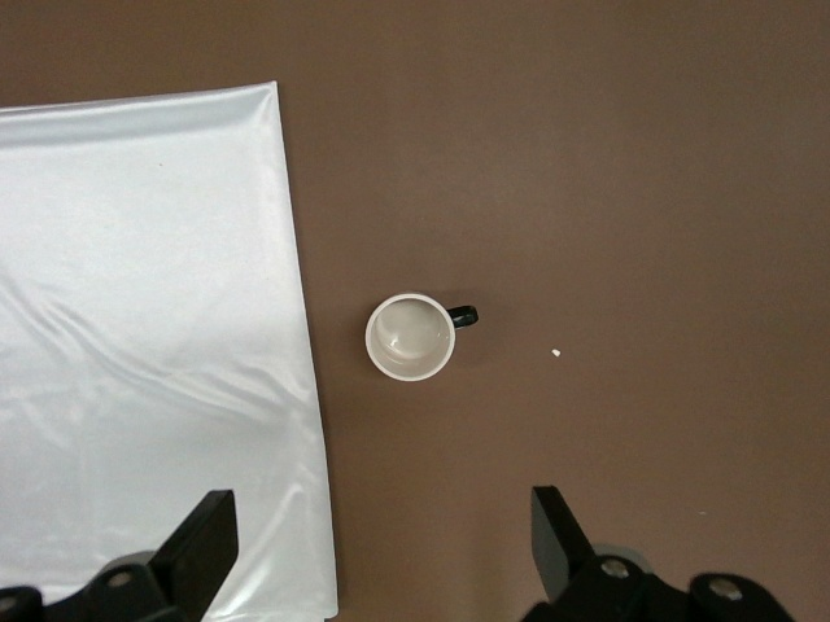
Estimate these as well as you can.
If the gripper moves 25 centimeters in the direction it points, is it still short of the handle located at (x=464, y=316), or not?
Yes
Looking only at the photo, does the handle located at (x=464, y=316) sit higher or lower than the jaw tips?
In the photo, the handle located at (x=464, y=316) appears higher than the jaw tips.
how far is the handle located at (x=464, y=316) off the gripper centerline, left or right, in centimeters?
Something like 6.9 centimeters to the right.
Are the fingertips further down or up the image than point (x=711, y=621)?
The fingertips are further up in the image.
